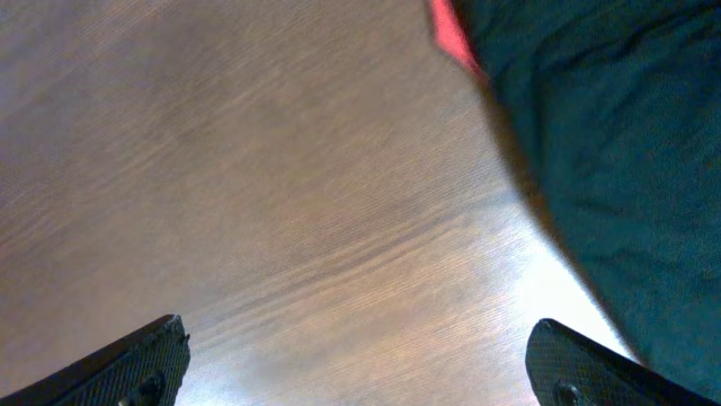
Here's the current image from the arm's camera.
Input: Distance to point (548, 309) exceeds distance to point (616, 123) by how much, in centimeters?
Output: Approx. 6.1 cm.
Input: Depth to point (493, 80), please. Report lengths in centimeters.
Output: Approx. 26.1 cm.
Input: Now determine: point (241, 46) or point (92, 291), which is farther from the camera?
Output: Point (92, 291).
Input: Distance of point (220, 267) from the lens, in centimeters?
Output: Approx. 33.1 cm.
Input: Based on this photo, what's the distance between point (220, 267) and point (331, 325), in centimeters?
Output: Approx. 11.3 cm.
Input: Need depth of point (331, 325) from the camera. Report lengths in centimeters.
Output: Approx. 32.7 cm.
